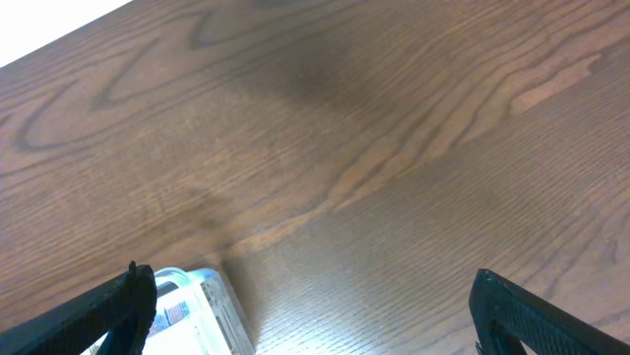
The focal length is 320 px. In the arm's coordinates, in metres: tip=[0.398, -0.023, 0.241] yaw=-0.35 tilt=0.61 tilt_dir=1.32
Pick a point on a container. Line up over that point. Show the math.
Container: at (213, 306)
Where the gripper would land: (329, 250)
Error right in the picture ≈ -0.101 m
Error up in the picture ≈ -0.047 m
Picture right, in the arm's axes = (cos(yaw), sin(yaw)) = (cos(-0.35), sin(-0.35)) = (0.939, -0.343)
Picture up, in the arm's axes = (-sin(yaw), cos(yaw)) = (0.343, 0.939)
Move = error right · picture right + error up · picture up = -0.101 · (0.939, -0.343) + (-0.047) · (0.343, 0.939) = (-0.111, -0.009) m
Goal = tip + move = (0.398, -0.023) + (-0.111, -0.009) = (0.287, -0.032) m
Distance to move = √((-0.111)² + (-0.009)²) = 0.111 m
Lined up already (within 0.02 m)? 0.111 ≥ 0.02, so no
